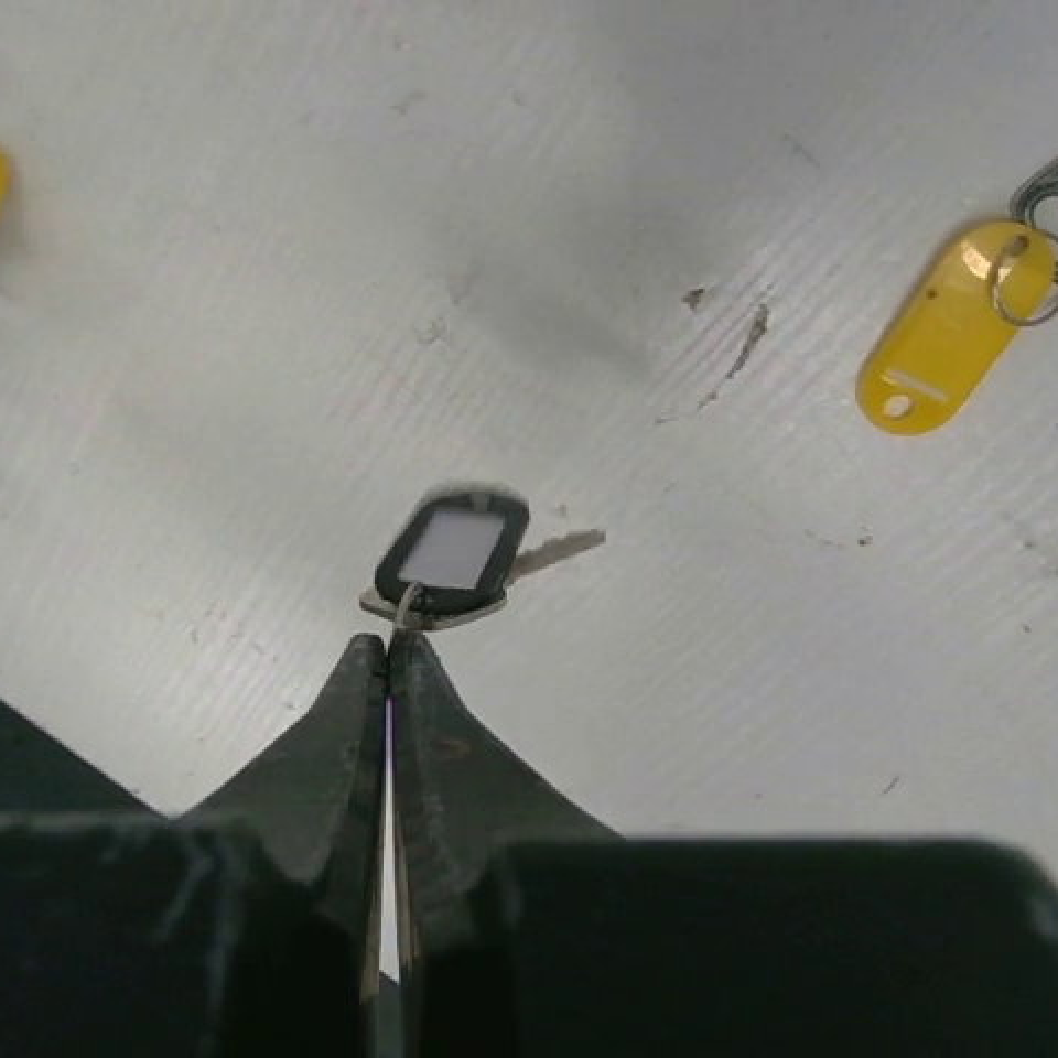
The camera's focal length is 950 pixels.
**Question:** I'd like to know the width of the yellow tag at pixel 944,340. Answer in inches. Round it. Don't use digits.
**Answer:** One inch

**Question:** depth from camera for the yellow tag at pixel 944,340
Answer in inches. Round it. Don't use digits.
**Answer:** Eight inches

